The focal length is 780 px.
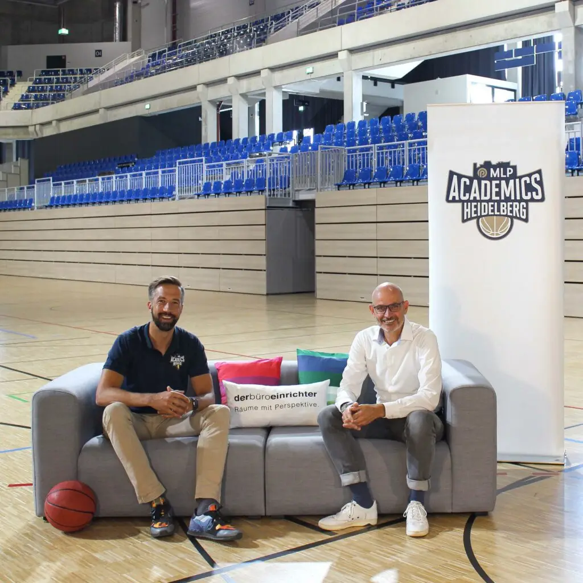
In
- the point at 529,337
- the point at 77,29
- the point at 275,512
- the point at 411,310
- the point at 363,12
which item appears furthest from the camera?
the point at 77,29

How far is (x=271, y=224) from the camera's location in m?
16.7

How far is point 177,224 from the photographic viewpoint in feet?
62.3

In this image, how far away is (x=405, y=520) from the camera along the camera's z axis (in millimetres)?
3625

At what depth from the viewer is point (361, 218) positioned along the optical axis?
48.4 ft

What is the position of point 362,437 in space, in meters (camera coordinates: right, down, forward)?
(0.35, 0.71, 3.81)

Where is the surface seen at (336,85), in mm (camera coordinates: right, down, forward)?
(1272, -5857, 22219)

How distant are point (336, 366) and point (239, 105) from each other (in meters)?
19.6

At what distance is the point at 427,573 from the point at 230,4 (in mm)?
27117

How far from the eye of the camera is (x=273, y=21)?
77.1 feet

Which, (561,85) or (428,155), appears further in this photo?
(561,85)

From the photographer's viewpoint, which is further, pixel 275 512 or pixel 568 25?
pixel 568 25

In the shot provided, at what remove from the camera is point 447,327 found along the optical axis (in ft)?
15.2

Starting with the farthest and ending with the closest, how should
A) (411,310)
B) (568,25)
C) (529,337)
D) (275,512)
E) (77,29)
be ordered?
(77,29), (568,25), (411,310), (529,337), (275,512)

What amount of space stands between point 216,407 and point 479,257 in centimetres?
183

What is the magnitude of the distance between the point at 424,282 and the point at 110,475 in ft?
34.7

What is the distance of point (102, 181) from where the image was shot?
74.8 ft

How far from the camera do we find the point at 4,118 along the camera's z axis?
31703 millimetres

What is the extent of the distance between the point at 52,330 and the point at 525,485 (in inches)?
322

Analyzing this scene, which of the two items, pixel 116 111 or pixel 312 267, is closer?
pixel 312 267

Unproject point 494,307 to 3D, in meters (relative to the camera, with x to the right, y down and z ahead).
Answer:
(1.17, 0.09, 4.52)

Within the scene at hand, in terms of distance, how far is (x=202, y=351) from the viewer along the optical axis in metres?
3.92

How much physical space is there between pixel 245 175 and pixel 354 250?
161 inches
